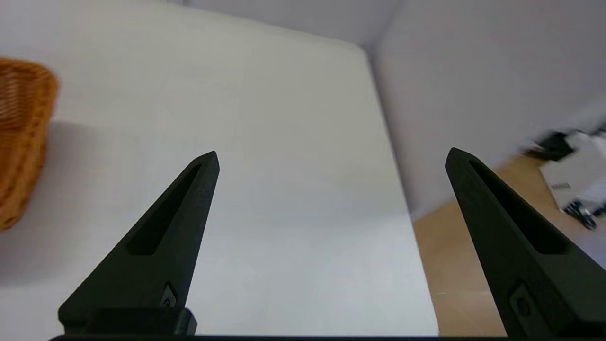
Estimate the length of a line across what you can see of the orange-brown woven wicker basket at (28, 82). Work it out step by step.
True span ≈ 14.1 cm
Edge pixels: (29, 61), (29, 200)
Span in the image = 200 − 61 = 139 px
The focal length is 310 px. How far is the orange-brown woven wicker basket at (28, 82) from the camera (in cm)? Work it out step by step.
Depth = focal length × true span / span in the image = 310 × 14.1 / 139 = 31.4 cm
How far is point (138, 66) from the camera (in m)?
0.46
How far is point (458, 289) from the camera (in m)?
1.17
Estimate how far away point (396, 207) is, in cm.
45.6
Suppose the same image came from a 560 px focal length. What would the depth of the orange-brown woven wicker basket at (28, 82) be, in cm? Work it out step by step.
Depth = focal length × true span / span in the image = 560 × 14.1 / 139 = 56.8 cm
